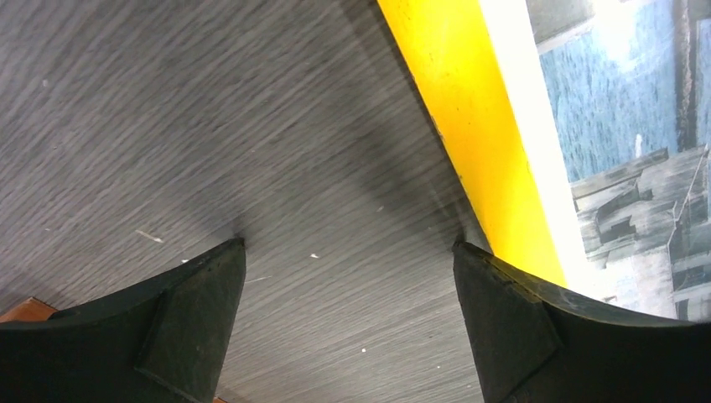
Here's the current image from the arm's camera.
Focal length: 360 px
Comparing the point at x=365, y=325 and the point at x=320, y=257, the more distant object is the point at x=365, y=325.
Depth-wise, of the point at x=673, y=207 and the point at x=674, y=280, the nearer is the point at x=673, y=207.
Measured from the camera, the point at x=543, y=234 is 14.0cm away.
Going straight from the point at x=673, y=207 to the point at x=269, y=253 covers 15.6cm.
